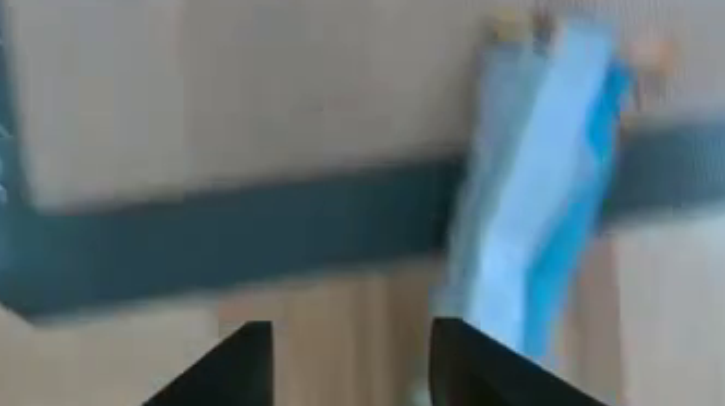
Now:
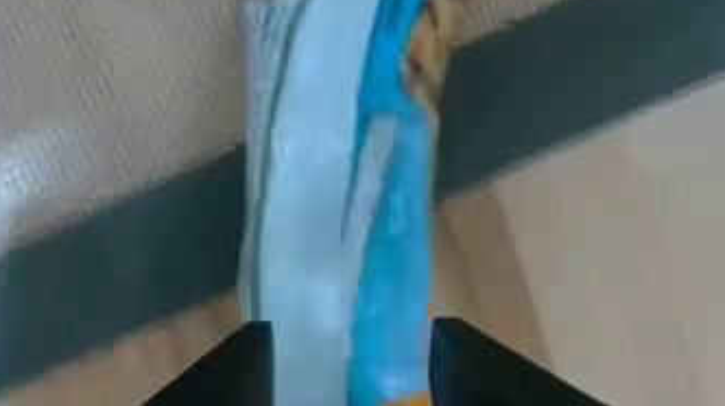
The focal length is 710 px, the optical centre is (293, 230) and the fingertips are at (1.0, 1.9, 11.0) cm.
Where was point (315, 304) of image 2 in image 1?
[508, 280]
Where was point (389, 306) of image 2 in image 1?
[551, 298]
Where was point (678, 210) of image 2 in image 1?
out of view
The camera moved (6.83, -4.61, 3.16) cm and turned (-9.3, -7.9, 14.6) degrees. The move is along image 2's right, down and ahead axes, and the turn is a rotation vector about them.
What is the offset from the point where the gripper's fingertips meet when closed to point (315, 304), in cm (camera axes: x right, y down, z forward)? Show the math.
Match in image 1: (508, 280)
Lens distortion: small
Without the rotation = (508, 280) rotated by (9.3, 7.9, -14.6) degrees = (613, 93)
Parallax in x = 613 - 315 = 298 px
Pixels from centre = 613 - 293 = 320 px
Depth = (focal length * move right - pixels from centre * move ahead) / parallax = (710 * 6.83 - 320 * 3.16) / 298 = (4849.3 - 1011.2) / 298 = 3838.1 / 298 = 12.9 cm
Right of the camera = (x - centre x) * depth / focal length = (315 - 293) * 12.9 / 710 = 0.4 cm
Down from the camera = (y - centre y) * depth / focal length = (304 - 230) * 12.9 / 710 = 1.3 cm
From the fingertips = (right, down, depth) - fingertips = (0.4, 1.3, 12.9) - (1.0, 1.9, 11.0) = (-0.6, -0.6, 1.9) cm
Is that point where the fingertips would close? no
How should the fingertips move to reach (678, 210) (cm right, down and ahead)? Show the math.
Match in image 1: out of view, so can't triangulate
Estimated depth ~ 15.7 cm
Right of the camera = (x - centre x) * depth / focal length = (678 - 293) * 15.7 / 710 = 8.5 cm
Down from the camera = (y - centre y) * depth / focal length = (210 - 230) * 15.7 / 710 = -0.4 cm
From the fingertips = (right, down, depth) - fingertips = (8.5, -0.4, 15.7) - (1.0, 1.9, 11.0) = (7.5, -2.3, 4.7) cm
Is that point where the fingertips would close? no
